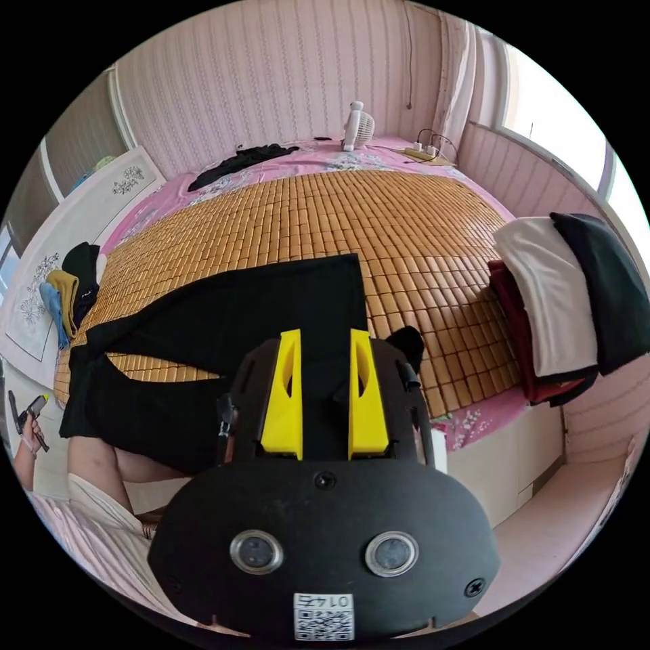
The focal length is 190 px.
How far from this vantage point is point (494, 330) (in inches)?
10.64

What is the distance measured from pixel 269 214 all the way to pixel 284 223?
0.269 feet

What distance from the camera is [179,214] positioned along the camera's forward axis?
0.592 m

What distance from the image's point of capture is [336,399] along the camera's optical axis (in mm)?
240

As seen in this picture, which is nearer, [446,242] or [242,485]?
[242,485]

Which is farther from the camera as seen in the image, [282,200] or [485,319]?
[282,200]

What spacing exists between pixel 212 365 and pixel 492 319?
1.661 feet

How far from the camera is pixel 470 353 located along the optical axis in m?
0.258

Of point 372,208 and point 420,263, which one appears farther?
point 372,208

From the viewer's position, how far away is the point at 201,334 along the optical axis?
30.1 cm

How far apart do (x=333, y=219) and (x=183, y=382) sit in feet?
1.595

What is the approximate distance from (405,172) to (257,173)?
68.0 centimetres

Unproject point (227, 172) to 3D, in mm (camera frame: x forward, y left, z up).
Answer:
(761, 559, 900)

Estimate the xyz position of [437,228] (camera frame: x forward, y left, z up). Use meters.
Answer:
(0.406, -0.289, 0.271)

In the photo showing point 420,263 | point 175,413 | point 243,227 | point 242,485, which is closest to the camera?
point 242,485

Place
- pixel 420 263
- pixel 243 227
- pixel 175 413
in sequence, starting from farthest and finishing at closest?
pixel 243 227 → pixel 420 263 → pixel 175 413

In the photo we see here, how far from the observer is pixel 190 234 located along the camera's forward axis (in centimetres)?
48.3

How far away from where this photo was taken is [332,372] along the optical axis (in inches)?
10.10

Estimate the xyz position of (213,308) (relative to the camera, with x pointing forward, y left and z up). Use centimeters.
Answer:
(32.4, 21.6, 4.5)

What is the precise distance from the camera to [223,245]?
1.404ft

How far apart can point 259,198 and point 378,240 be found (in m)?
0.457

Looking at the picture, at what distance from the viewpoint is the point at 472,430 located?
0.718 feet

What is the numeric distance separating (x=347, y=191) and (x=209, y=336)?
1.879 ft
